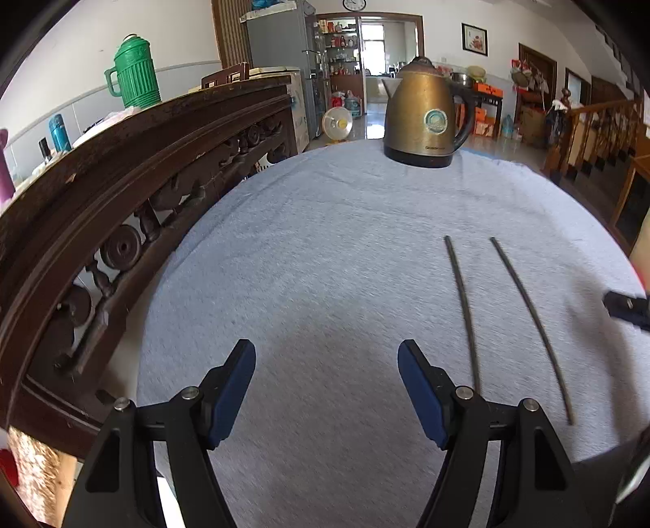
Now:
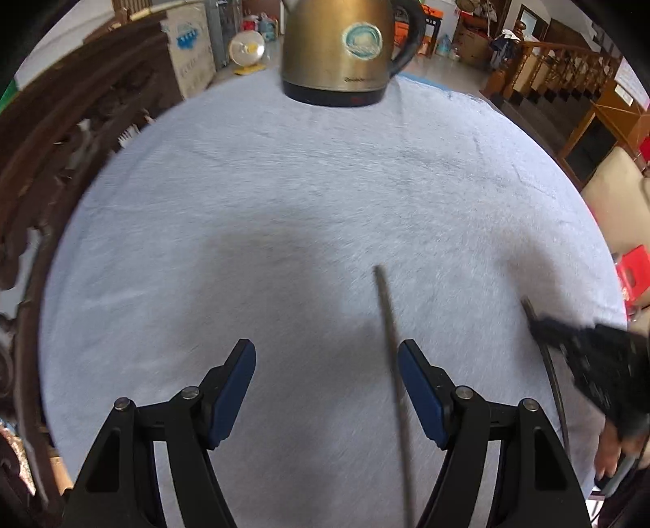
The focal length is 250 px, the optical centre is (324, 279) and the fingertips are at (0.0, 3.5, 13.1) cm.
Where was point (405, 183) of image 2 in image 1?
[461, 229]
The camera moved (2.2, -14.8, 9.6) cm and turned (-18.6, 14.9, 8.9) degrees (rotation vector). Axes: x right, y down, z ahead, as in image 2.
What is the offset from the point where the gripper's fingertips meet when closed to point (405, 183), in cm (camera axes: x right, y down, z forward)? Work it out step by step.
Match in image 1: (461, 229)
Lens distortion: too large to triangulate
Depth by eye: about 21.3 cm
Right of the camera: about 7.6 cm
Down from the camera: about -8.9 cm
Offset = (right, down, depth) - fingertips = (7.6, -8.9, 21.3) - (0.0, 3.5, 13.1) = (7.6, -12.4, 8.2) cm
Is that point where the fingertips would close? no
